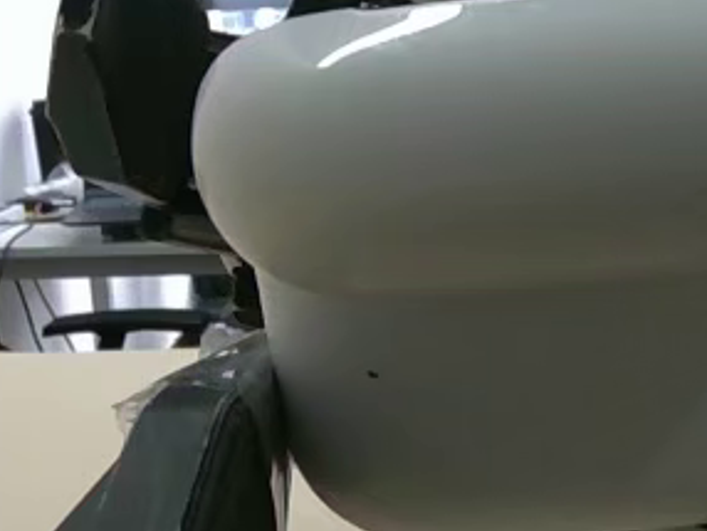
Give me the range from the camera to the surface at (x=147, y=440). (Unit: m) Round it.
Answer:
0.08m
Please determine how far apart the surface at (x=147, y=440) and the surface at (x=416, y=191) are. (Unit: m) Round it.
Answer:
0.03m
Depth to the surface at (x=216, y=146), please. (Unit: m) Round it.
Answer:
0.08m
